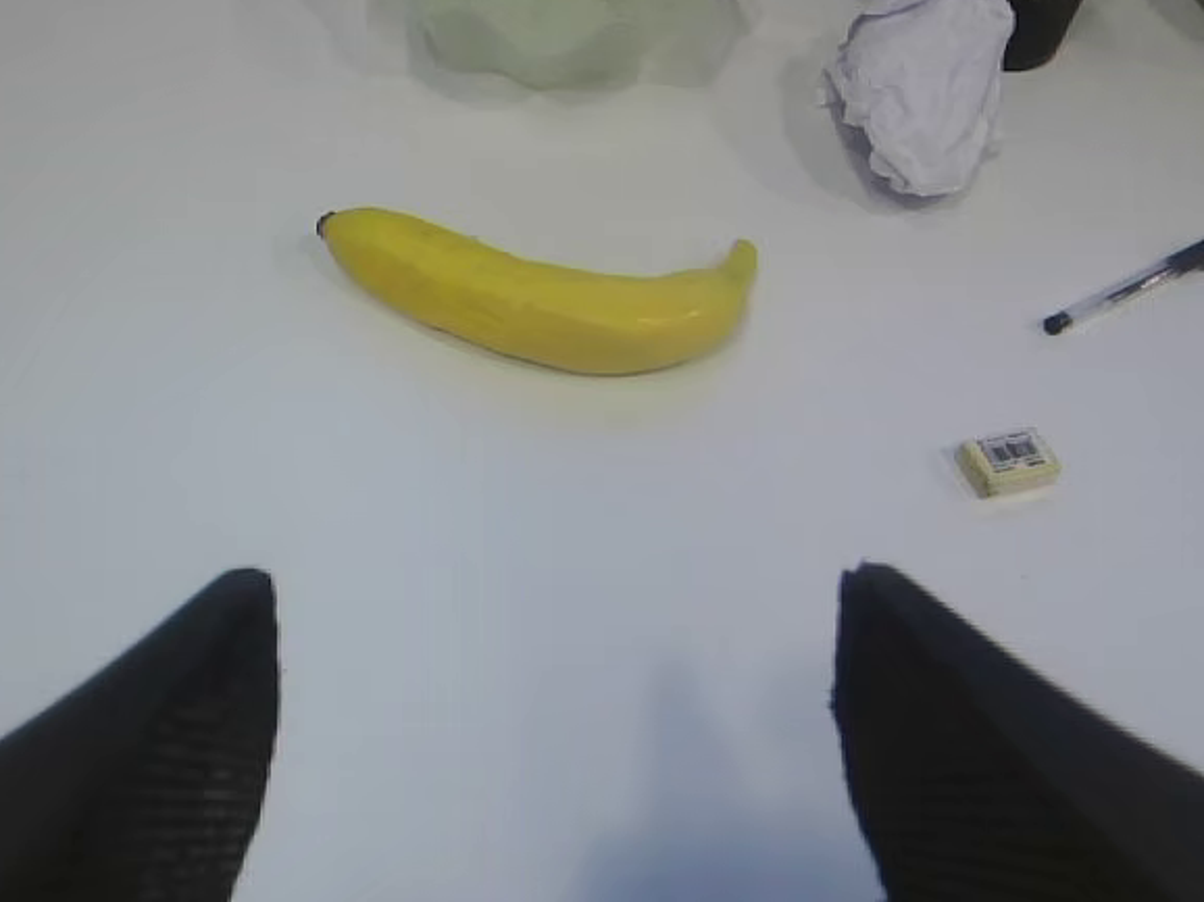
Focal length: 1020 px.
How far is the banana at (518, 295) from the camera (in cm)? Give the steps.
Actual size ≈ 17.1 cm
Opposite edges: (350, 281), (745, 314)
Size in pixels = √((745 − 350)² + (314 − 281)²) = 396 px
Distance from the camera = focal length × actual size / size in pixels = 1020 × 17.1 / 396 = 44.0 cm
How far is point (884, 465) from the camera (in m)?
0.42
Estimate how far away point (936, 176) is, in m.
0.49
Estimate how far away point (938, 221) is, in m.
0.51
